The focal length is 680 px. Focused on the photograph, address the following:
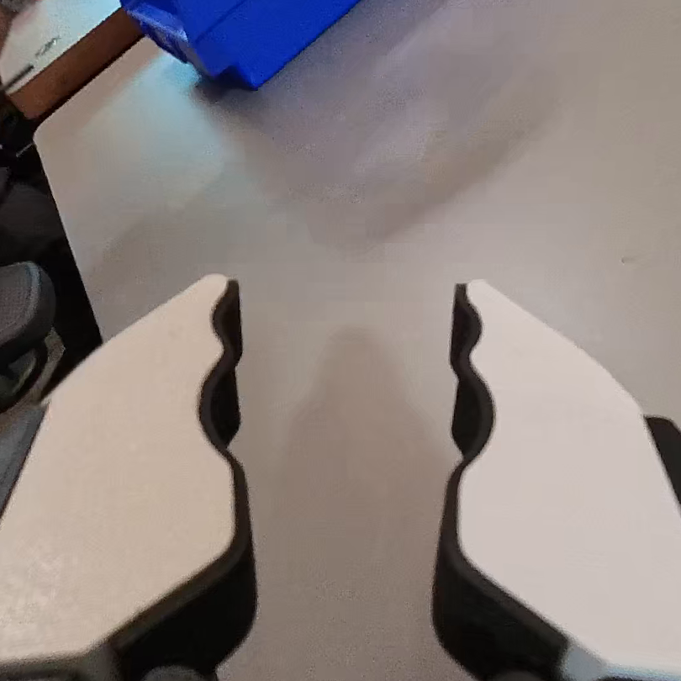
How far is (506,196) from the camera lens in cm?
26.7

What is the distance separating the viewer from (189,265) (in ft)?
1.180

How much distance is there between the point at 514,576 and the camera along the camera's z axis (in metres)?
0.072

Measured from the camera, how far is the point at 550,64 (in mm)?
304

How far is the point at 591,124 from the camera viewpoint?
267 mm

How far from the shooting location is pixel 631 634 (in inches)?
2.61

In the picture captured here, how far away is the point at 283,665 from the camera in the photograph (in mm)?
197

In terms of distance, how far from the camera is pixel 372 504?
0.700ft
